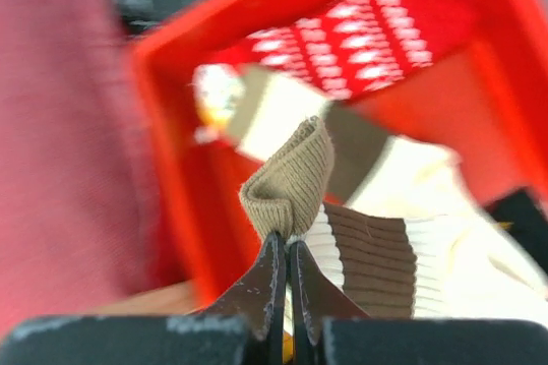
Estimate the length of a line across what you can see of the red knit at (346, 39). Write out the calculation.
Real size ≈ 8.0 cm
Edge pixels: (330, 4), (369, 90)
Apparent size = √((369 - 330)² + (90 - 4)²) = 94 px
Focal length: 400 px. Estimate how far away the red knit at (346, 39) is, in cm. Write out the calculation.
Distance = focal length · real size / apparent size = 400 · 8.0 / 94 = 34.0 cm
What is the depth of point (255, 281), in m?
0.099
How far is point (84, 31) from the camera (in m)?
0.343
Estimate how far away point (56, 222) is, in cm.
28.6
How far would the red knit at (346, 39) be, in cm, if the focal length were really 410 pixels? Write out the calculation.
Distance = focal length · real size / apparent size = 410 · 8.0 / 94 = 34.9 cm
